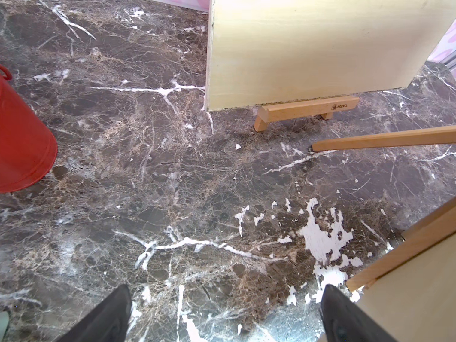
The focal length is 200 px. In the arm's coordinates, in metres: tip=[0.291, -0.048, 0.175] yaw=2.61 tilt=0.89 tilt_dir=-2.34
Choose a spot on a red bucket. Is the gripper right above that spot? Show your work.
Red bucket: at (0, 147)
Going straight down, the gripper lands at: (187, 278)
Error right in the image ~ -0.177 m
Error up in the image ~ 0.104 m
Image right, in the arm's axes = (cos(yaw), sin(yaw)) = (cos(2.61), sin(2.61)) = (-0.862, 0.507)
Image up, in the arm's axes = (-sin(yaw), cos(yaw)) = (-0.507, -0.862)
Move = error right * image right + error up * image up = -0.177 * (-0.862, 0.507) + 0.104 * (-0.507, -0.862) = (0.100, -0.179) m
Target = tip + move = (0.291, -0.048) + (0.100, -0.179) = (0.391, -0.227) m
Length of the move = sqrt(0.100**2 + (-0.179)**2) = 0.205 m
Lined up (within 0.02 m)? 0.205 >= 0.02, so no
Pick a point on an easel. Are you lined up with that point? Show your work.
Easel: at (272, 113)
Going straight down, the gripper lands at: (187, 278)
Error right in the image ~ 0.104 m
Error up in the image ~ 0.205 m
Image right, in the arm's axes = (cos(yaw), sin(yaw)) = (cos(2.61), sin(2.61)) = (-0.862, 0.507)
Image up, in the arm's axes = (-sin(yaw), cos(yaw)) = (-0.507, -0.862)
Move = error right * image right + error up * image up = 0.104 * (-0.862, 0.507) + 0.205 * (-0.507, -0.862) = (-0.194, -0.124) m
Target = tip + move = (0.291, -0.048) + (-0.194, -0.124) = (0.097, -0.172) m
Length of the move = sqrt((-0.194)**2 + (-0.124)**2) = 0.230 m
Lined up (within 0.02 m)? 0.230 >= 0.02, so no
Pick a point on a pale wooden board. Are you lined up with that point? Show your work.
Pale wooden board: at (290, 50)
Going straight down, the gripper lands at: (187, 278)
Error right in the image ~ 0.101 m
Error up in the image ~ 0.248 m
Image right, in the arm's axes = (cos(yaw), sin(yaw)) = (cos(2.61), sin(2.61)) = (-0.862, 0.507)
Image up, in the arm's axes = (-sin(yaw), cos(yaw)) = (-0.507, -0.862)
Move = error right * image right + error up * image up = 0.101 * (-0.862, 0.507) + 0.248 * (-0.507, -0.862) = (-0.213, -0.163) m
Target = tip + move = (0.291, -0.048) + (-0.213, -0.163) = (0.078, -0.211) m
Length of the move = sqrt((-0.213)**2 + (-0.163)**2) = 0.268 m
Lined up (within 0.02 m)? 0.268 >= 0.02, so no
